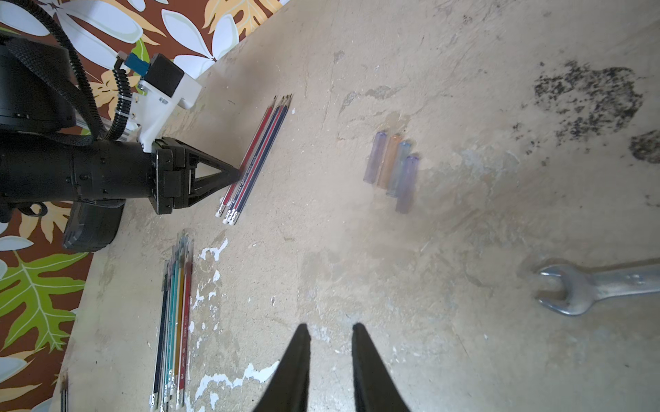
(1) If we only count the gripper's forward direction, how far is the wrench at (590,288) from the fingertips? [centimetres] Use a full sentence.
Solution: Looking down the gripper's axis, the fingertips are behind the wrench at (590,288) by 3 centimetres.
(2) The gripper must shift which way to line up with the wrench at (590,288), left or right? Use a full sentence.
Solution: Horizontally, the wrench at (590,288) is offset from the gripper to the right.
